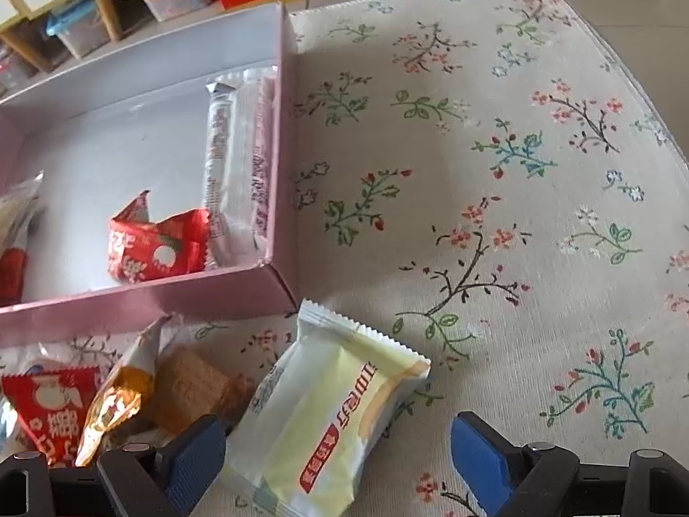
> Which would be the incorrect pick if the instruction was 'take the one on the left in this view', the red packet seen at (146,250) or the yellow-silver foil snack pouch?
the yellow-silver foil snack pouch
> Which of the yellow-silver foil snack pouch or the red packet seen at (146,250) would a right-to-left scan of the image pass over second?
the red packet
